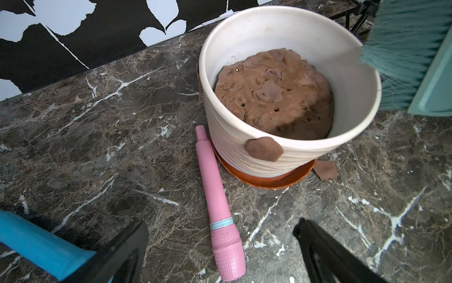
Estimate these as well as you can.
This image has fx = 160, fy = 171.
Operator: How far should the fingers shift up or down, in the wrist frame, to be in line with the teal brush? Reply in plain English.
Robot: On the wrist cam picture, the teal brush is away from where the fingers aim, vertically, by 9.0 centimetres up.
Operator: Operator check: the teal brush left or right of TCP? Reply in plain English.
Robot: Aligning the TCP with the teal brush requires a shift to the right.
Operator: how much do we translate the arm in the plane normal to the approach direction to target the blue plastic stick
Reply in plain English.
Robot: Relative to where the gripper currently aims, the blue plastic stick lies 22.4 centimetres to the left and 15.0 centimetres down.
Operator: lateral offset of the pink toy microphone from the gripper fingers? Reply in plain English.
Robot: The arm's lateral step to align the jaws with the pink toy microphone is 0.7 centimetres to the right.
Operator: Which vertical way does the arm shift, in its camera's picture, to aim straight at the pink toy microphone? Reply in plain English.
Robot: Pointing the TCP at the pink toy microphone means moving it in the image down.
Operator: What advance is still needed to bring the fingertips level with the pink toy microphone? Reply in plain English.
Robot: The gripper's remaining advance to be level with the pink toy microphone is 7.5 centimetres.
